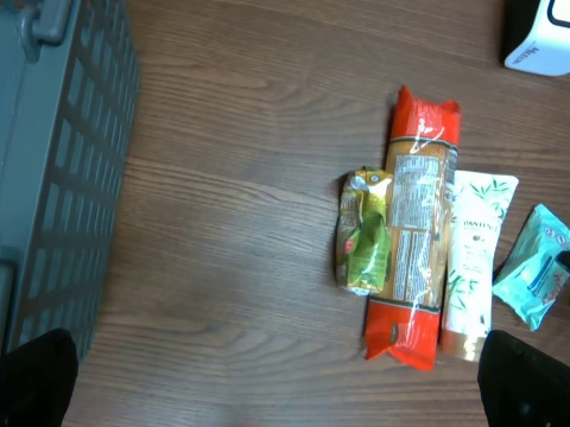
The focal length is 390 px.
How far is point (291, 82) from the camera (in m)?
0.456
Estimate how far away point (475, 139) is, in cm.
47.3
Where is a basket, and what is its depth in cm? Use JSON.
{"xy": [24, 206], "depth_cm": 16.9}
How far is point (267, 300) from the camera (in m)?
0.430
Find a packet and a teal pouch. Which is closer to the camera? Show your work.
Packet: at (363, 242), depth ≈ 39.1 cm
Teal pouch: at (530, 280), depth ≈ 43.6 cm
Compare the depths: 39.1 < 43.6
Closer: packet
